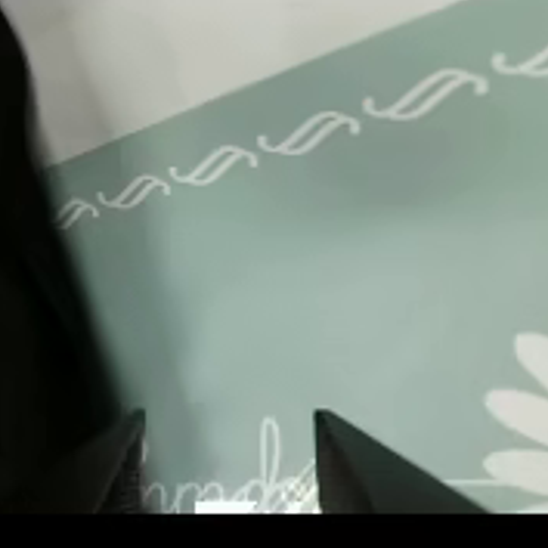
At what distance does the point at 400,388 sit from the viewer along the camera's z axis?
236 millimetres

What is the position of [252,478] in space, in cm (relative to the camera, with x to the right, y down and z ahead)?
(-0.9, 8.1, 27.8)

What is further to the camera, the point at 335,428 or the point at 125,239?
the point at 125,239

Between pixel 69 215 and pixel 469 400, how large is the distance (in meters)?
0.164

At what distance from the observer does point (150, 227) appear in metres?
0.263

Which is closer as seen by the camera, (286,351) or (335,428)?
(335,428)

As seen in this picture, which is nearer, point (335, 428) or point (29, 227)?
point (335, 428)

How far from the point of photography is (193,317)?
0.266 metres

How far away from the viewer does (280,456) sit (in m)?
0.268

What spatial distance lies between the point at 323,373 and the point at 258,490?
0.210 ft

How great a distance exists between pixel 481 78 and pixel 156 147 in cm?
11.1

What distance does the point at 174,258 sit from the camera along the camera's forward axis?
0.861 ft

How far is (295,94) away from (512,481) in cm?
13.9

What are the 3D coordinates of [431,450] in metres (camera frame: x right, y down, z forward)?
(0.052, 0.059, 0.238)

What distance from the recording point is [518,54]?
191mm

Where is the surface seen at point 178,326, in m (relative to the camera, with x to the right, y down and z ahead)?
(-0.037, 0.020, 0.271)

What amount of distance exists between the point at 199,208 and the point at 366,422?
94 mm

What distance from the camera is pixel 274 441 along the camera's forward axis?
0.267m

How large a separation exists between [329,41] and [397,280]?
7.4cm

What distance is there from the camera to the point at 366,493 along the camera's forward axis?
0.149m

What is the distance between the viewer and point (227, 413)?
0.274 metres
